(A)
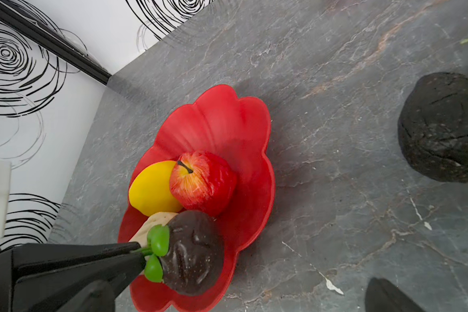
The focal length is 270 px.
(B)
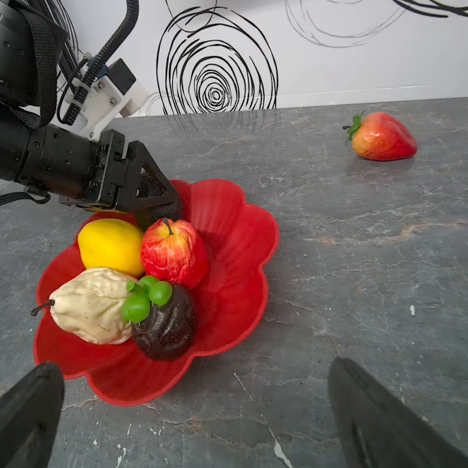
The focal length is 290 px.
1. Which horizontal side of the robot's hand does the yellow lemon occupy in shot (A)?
Left.
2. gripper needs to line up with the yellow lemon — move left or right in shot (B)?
Left.
